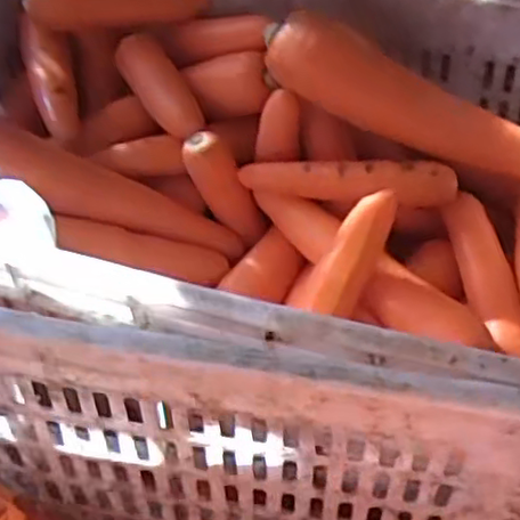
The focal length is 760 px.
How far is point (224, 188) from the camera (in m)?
0.604
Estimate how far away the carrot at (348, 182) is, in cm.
59.7
